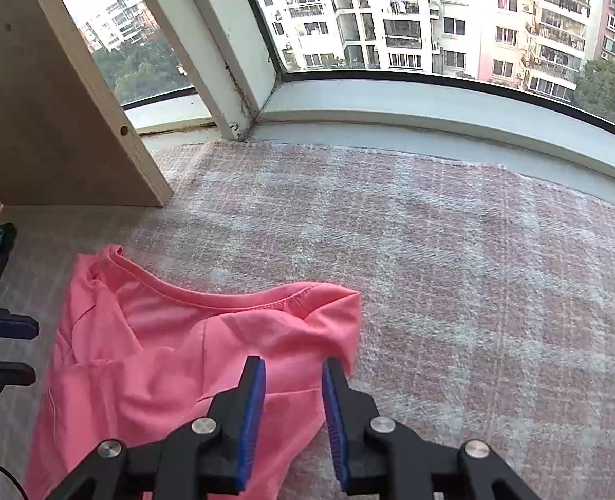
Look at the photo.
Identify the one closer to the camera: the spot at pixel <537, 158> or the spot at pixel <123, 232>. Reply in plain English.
Pretty sure it's the spot at pixel <537, 158>.

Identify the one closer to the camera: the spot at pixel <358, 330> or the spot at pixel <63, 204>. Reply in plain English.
Pretty sure it's the spot at pixel <358, 330>.

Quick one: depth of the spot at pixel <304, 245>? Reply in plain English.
It's about 0.179m away.

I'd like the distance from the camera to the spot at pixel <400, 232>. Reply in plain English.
It's 0.169m away.

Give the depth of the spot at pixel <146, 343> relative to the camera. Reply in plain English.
It's 0.166m away.

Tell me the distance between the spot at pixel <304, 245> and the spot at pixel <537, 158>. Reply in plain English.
It comes to 0.176m.

